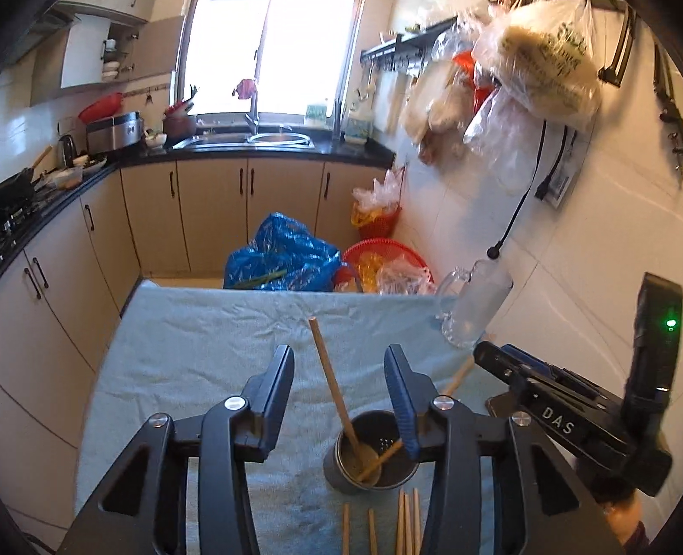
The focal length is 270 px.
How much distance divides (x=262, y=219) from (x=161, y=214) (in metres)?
0.569

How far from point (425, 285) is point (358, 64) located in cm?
144.6

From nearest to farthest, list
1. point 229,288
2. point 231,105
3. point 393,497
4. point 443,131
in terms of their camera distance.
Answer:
point 393,497
point 229,288
point 443,131
point 231,105

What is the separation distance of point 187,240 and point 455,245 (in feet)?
4.260

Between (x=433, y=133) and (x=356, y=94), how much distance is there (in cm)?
86.7

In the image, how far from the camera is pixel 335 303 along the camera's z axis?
490mm

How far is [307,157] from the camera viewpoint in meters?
1.162

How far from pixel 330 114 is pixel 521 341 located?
1.645 metres

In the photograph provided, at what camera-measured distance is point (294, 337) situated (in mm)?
411

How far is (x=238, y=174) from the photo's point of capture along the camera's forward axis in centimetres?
113.6

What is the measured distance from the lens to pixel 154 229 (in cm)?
118.6

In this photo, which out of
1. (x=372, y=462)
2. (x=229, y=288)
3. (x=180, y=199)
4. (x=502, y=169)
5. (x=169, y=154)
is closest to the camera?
(x=372, y=462)

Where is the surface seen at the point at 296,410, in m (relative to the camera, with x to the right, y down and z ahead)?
(-0.058, 0.173, 0.315)

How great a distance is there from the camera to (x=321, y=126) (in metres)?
1.547

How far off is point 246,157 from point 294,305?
94.4cm

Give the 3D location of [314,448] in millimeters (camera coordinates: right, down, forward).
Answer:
(-33, 208, 276)

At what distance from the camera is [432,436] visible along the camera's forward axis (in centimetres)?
6.9

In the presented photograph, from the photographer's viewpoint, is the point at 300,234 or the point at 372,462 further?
the point at 300,234

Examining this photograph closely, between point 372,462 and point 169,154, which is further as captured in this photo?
point 169,154

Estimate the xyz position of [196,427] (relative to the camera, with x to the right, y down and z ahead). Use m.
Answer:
(-0.048, 0.049, 0.069)

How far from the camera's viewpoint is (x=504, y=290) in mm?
375

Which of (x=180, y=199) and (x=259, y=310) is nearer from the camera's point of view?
(x=259, y=310)

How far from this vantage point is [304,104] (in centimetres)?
148.2
